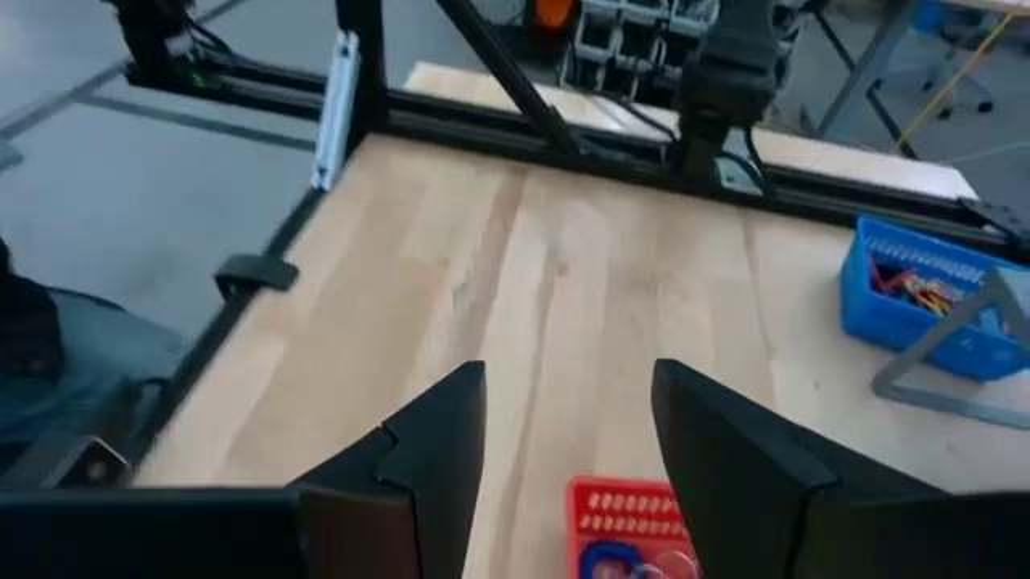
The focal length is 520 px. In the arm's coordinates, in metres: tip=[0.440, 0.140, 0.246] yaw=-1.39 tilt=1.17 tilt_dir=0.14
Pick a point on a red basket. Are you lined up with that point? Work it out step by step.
Red basket: at (634, 518)
Spot straight below the gripper: below the picture
Error right in the picture ≈ 0.077 m
Error up in the picture ≈ 0.064 m
Picture right, in the arm's axes = (cos(yaw), sin(yaw)) = (cos(-1.39), sin(-1.39)) = (0.180, -0.984)
Picture up, in the arm's axes = (-sin(yaw), cos(yaw)) = (0.984, 0.180)
Move = error right · picture right + error up · picture up = 0.077 · (0.180, -0.984) + 0.064 · (0.984, 0.180) = (0.077, -0.064) m
Target = tip + move = (0.440, 0.140) + (0.077, -0.064) = (0.517, 0.076) m
Length of the move = √(0.077² + (-0.064)²) = 0.100 m
Lined up (within 0.02 m)? 0.100 ≥ 0.02, so no
